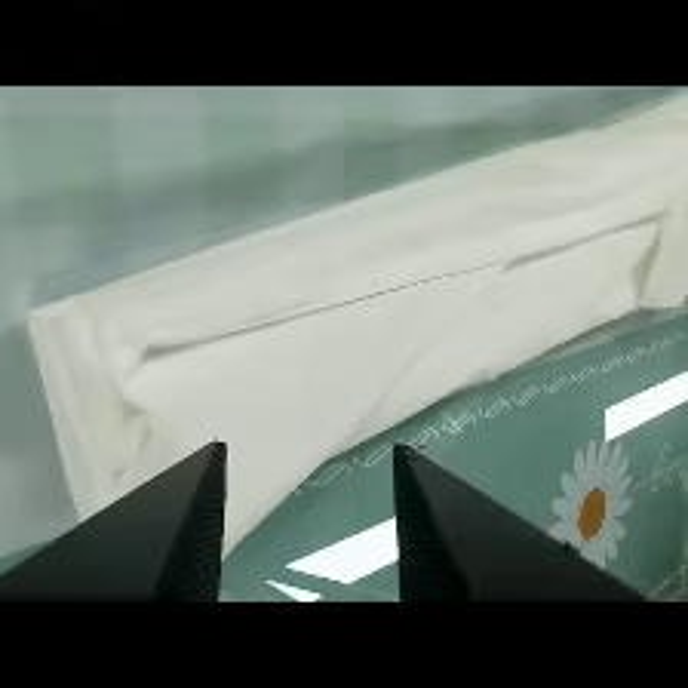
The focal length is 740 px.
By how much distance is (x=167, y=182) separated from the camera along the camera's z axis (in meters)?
0.297

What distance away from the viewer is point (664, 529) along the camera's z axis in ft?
2.107

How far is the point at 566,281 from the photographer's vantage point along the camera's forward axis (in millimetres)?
496

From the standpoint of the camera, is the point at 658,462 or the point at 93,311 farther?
the point at 658,462

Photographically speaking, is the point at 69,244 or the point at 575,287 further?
the point at 575,287

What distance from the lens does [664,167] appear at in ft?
1.850

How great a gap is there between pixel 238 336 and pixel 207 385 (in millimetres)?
26

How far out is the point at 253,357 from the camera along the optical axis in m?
0.336

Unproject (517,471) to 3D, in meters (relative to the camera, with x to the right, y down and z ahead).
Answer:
(0.130, 0.076, 0.487)

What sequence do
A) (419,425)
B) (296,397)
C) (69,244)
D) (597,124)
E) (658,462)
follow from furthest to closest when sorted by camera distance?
(658,462) → (597,124) → (419,425) → (296,397) → (69,244)

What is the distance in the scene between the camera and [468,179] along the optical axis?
41.7cm

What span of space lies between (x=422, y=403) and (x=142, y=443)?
17.2 cm

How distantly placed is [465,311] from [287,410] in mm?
137

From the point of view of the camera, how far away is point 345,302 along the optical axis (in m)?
0.368

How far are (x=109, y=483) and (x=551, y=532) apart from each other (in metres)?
0.346

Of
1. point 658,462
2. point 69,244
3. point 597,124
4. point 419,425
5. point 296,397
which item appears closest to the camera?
point 69,244

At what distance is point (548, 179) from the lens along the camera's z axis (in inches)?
18.38

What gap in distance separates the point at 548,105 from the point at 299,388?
250 mm

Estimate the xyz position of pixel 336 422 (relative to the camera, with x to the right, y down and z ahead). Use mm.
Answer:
(8, 34, 375)

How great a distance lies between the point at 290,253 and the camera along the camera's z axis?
34.2cm

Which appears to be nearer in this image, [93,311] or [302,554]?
[93,311]

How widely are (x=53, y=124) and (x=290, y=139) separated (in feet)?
0.354

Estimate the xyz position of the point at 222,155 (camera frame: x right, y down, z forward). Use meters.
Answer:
(-0.041, -0.085, 0.312)
